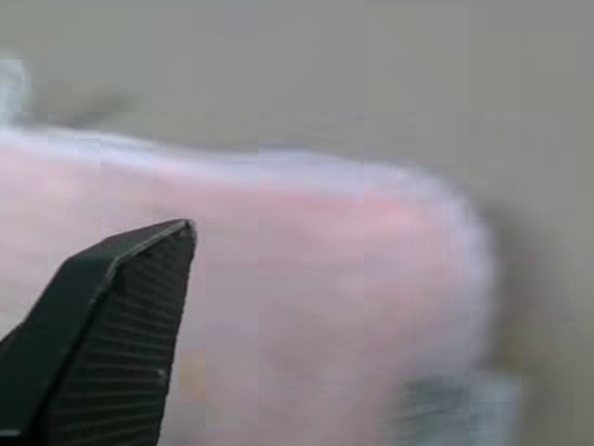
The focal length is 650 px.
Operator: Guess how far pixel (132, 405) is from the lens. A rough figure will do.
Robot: 8 cm, roughly.
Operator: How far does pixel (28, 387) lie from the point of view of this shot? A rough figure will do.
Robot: It's roughly 6 cm from the lens.
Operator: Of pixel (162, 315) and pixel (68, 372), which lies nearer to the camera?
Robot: It looks like pixel (68, 372) is nearer.
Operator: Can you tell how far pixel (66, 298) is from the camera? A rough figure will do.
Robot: That's 7 cm.
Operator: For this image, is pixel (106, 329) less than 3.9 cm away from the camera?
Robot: No
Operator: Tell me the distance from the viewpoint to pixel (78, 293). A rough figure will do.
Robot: Depth: 7 cm.
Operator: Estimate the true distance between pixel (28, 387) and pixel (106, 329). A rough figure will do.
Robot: My estimate is 1 cm.
